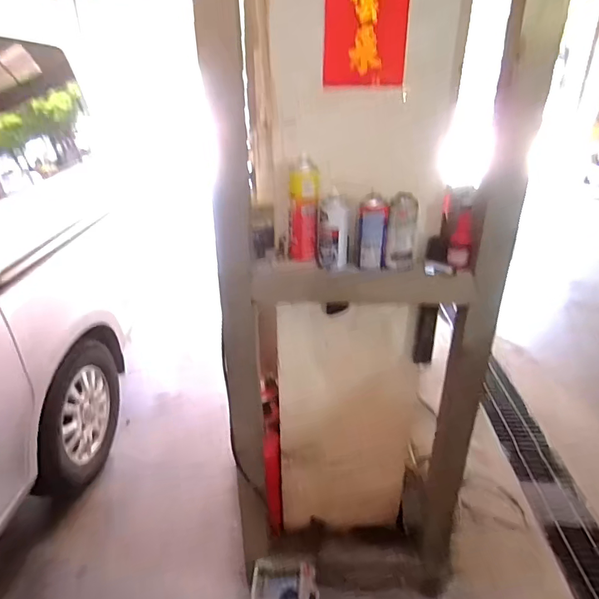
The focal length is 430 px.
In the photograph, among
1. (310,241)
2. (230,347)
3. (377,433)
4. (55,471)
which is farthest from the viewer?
(55,471)

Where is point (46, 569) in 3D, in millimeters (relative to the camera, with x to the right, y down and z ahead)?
(-850, 908, 1461)

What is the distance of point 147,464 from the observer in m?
1.89

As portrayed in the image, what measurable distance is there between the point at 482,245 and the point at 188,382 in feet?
6.11

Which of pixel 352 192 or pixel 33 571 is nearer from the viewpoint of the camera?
pixel 352 192

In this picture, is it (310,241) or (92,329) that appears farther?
(92,329)

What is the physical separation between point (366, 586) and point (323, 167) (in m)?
1.33

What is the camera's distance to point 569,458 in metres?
2.12

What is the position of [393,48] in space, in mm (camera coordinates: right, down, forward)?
(197, -527, 911)

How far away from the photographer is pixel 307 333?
1229mm

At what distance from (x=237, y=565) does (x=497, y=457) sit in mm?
1247

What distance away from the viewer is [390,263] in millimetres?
1014

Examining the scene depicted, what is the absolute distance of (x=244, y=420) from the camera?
1.23 metres

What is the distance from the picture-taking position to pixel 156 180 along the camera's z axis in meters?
2.38

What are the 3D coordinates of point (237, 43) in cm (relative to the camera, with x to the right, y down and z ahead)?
(-12.0, -49.5, 84.1)

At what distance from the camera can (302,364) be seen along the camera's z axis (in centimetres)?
128.1

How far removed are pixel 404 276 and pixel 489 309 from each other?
0.693 feet

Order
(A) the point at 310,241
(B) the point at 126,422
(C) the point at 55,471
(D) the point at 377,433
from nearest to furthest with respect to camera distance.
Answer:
(A) the point at 310,241
(D) the point at 377,433
(C) the point at 55,471
(B) the point at 126,422

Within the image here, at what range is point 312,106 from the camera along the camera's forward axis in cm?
97.9

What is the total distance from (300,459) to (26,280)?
1.03 meters

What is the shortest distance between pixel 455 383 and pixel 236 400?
599 millimetres

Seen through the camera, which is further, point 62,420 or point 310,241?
point 62,420

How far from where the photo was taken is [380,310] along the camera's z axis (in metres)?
1.18
